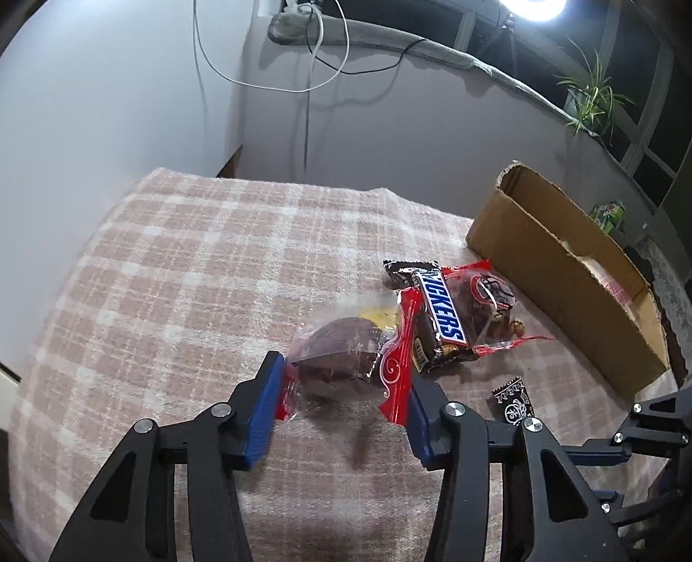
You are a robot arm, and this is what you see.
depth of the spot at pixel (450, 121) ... 517mm.
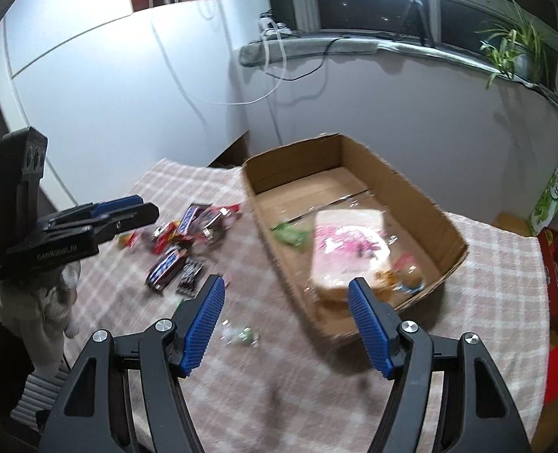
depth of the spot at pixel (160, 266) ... 270mm.
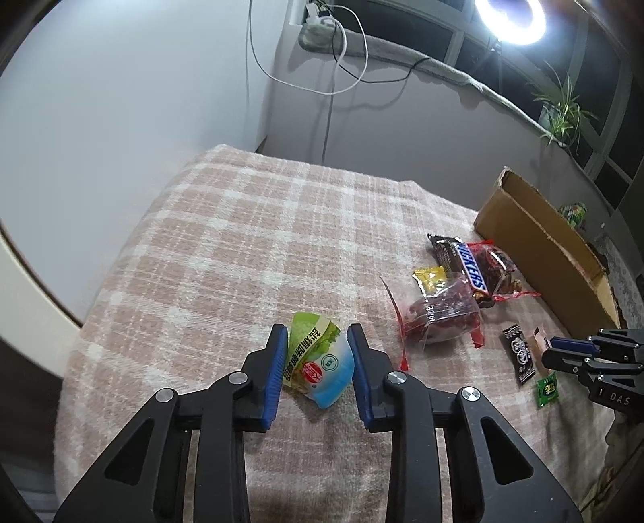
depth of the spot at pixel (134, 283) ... 128mm.
